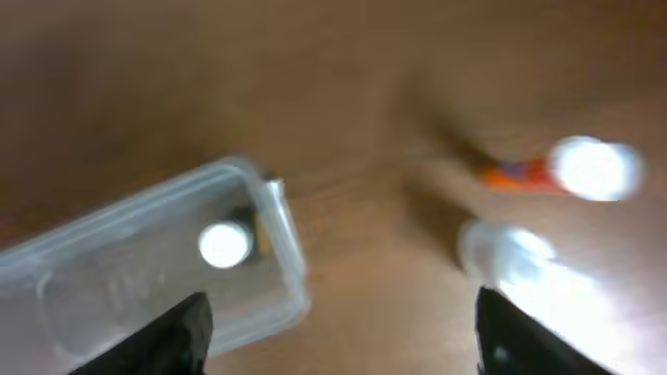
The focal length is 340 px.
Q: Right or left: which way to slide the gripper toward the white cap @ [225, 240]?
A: left
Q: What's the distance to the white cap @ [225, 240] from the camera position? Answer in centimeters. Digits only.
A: 25.0
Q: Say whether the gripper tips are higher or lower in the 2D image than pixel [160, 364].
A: higher
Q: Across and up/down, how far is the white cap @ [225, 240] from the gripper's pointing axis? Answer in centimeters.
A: 7.8 to the left / 6.9 down
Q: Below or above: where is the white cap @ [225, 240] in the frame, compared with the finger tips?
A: above
